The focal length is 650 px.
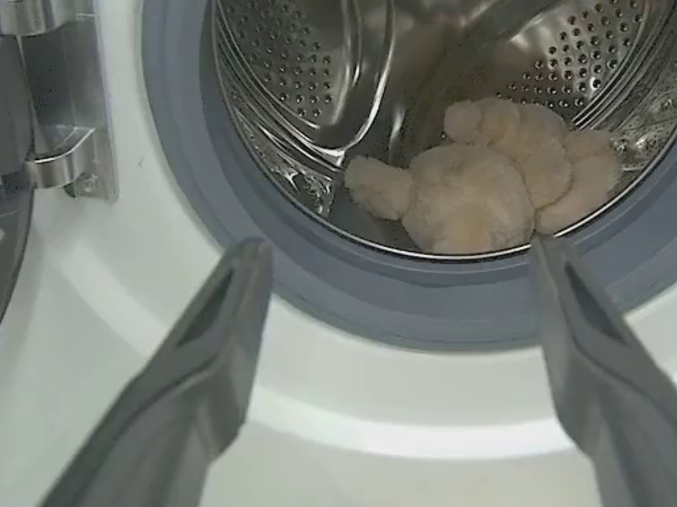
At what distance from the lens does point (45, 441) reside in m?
0.46

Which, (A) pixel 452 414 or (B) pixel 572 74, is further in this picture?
(B) pixel 572 74

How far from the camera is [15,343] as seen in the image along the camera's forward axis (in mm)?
413

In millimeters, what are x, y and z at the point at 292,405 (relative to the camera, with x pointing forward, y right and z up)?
(446, -32, -102)

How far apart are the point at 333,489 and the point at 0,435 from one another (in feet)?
0.74

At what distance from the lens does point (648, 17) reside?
645 millimetres

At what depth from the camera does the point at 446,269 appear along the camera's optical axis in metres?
0.46

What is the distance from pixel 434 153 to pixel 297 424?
31.5 centimetres

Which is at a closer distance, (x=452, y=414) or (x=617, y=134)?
(x=452, y=414)

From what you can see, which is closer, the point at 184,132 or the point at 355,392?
the point at 184,132

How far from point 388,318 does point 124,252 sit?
161 mm

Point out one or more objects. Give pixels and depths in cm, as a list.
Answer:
- plush laundry (487, 181): 59.9 cm

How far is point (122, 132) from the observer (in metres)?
0.35

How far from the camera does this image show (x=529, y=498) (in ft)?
1.52

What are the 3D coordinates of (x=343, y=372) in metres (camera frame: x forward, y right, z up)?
(0.433, 0.002, -0.079)

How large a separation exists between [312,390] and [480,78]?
406mm

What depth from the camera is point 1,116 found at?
0.941 feet

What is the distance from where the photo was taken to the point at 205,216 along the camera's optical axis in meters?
0.37
